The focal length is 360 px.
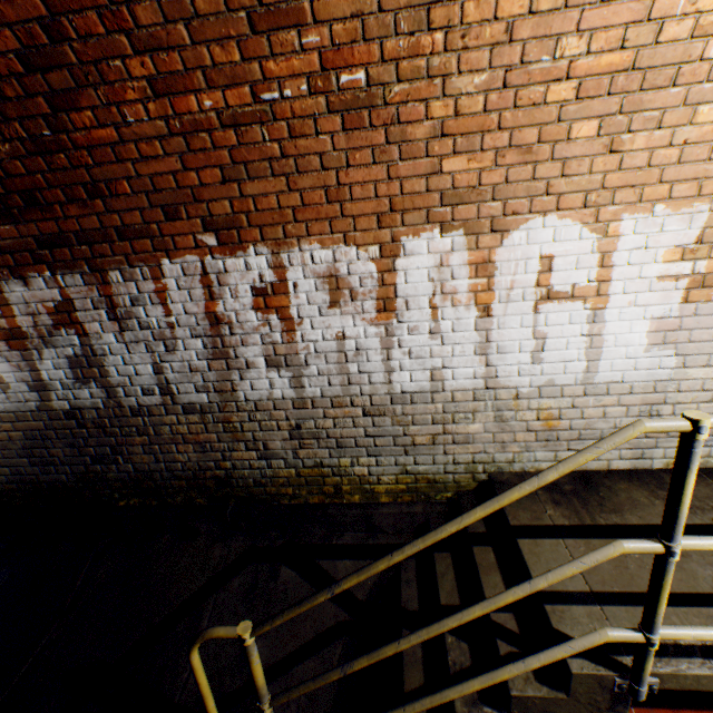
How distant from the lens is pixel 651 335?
2.43 m

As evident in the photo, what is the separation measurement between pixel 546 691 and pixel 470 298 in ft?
6.90

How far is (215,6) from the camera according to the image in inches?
66.1

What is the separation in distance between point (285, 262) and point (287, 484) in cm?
189

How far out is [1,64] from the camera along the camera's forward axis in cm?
188

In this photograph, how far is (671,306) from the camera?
2.35 metres

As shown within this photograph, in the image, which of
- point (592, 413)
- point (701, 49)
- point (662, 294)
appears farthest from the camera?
point (592, 413)

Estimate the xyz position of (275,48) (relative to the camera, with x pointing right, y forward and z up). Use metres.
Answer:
(-0.41, 1.80, 1.55)

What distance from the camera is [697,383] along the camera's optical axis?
251cm

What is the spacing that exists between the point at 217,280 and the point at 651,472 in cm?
354

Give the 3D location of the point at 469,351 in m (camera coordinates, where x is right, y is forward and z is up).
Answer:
(0.82, 2.58, 0.04)

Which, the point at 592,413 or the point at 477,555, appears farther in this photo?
the point at 592,413

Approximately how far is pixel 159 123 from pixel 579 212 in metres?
2.55

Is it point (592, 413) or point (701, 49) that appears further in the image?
point (592, 413)

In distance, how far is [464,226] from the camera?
2.27m

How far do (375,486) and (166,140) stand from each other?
2867mm

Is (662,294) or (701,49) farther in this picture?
(662,294)

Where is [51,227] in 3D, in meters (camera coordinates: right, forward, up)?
(-2.11, 2.47, 0.89)

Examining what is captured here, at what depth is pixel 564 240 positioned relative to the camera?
2.26 m

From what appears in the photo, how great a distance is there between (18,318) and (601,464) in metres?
4.70

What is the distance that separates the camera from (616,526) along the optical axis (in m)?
2.28

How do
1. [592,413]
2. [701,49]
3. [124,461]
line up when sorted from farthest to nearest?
[124,461] > [592,413] > [701,49]

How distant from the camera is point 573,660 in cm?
161
